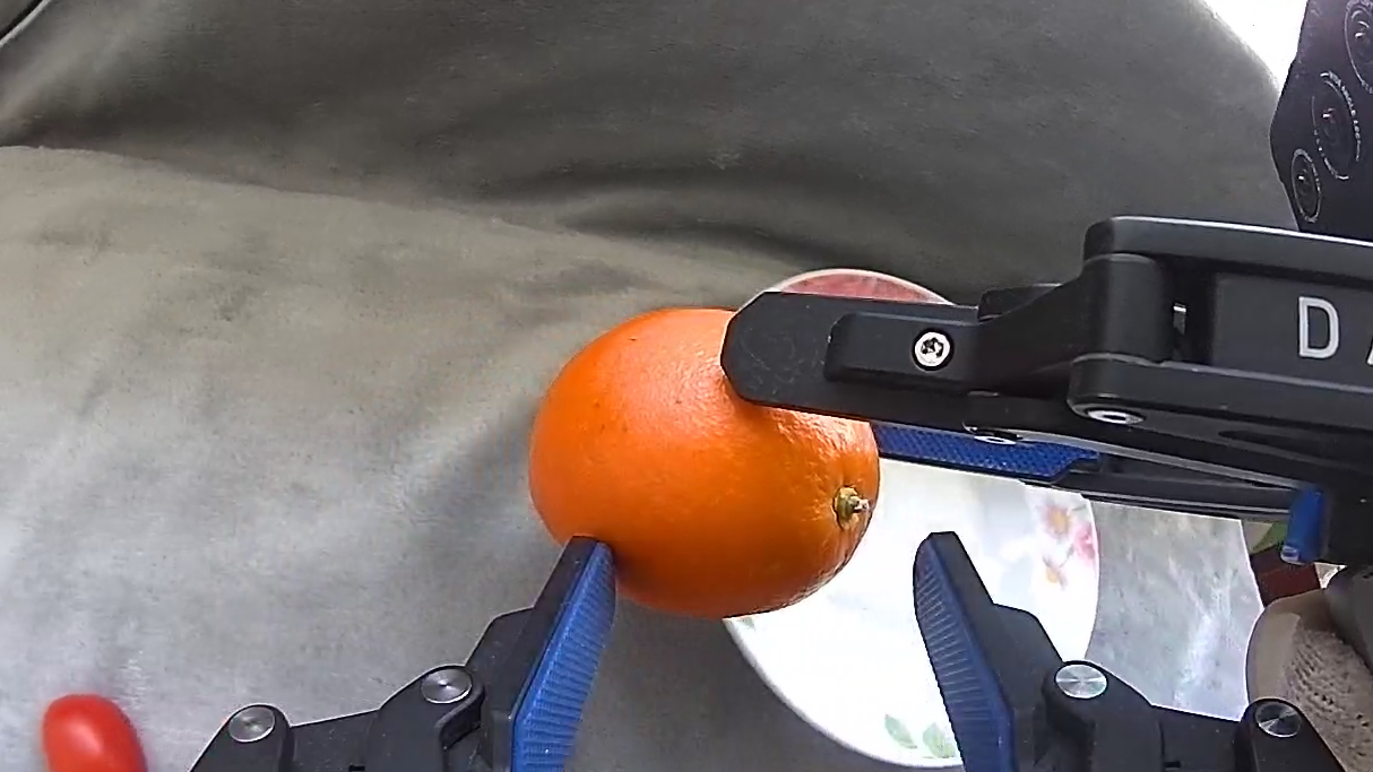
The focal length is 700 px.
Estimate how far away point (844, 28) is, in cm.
22.7
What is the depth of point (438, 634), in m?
0.163
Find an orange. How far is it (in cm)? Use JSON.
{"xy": [722, 503], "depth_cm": 12.1}
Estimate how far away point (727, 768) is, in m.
0.183
